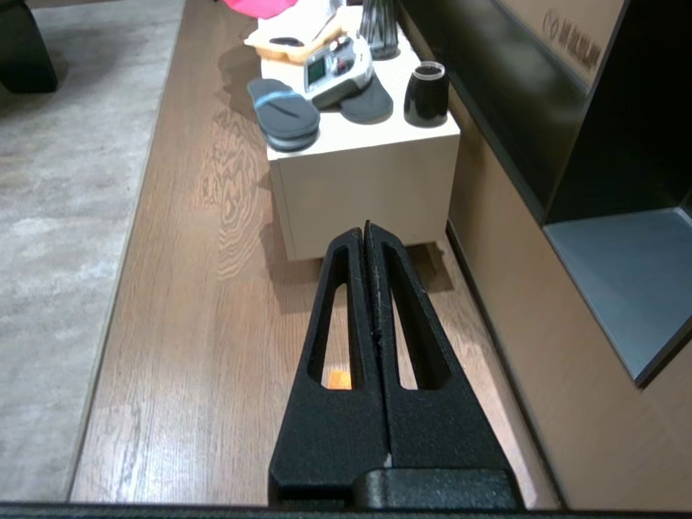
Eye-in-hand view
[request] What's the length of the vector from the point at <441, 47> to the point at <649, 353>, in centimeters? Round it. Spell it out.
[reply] Eighty-six centimetres
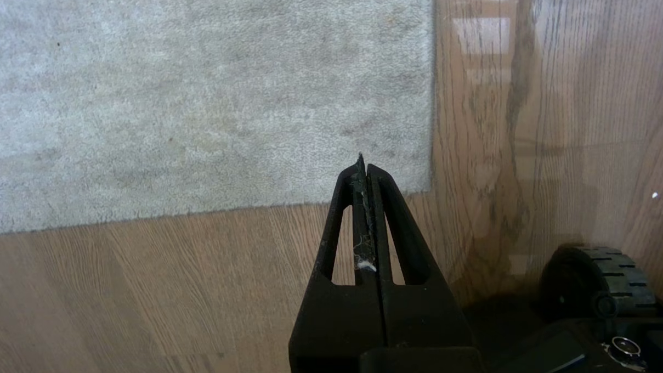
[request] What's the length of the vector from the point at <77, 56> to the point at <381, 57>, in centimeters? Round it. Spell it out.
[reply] Thirty-seven centimetres
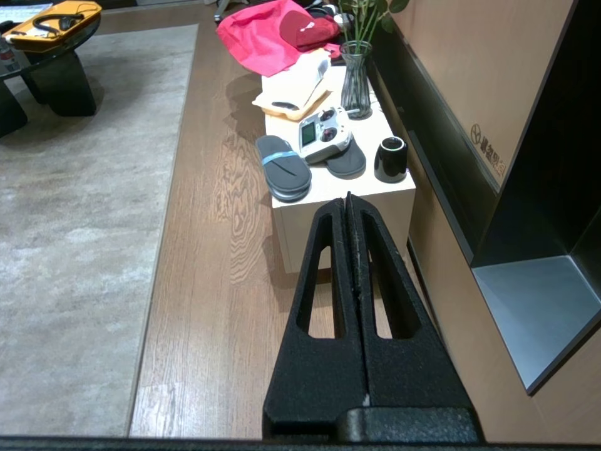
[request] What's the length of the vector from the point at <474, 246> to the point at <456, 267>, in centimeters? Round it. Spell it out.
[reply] Ten centimetres
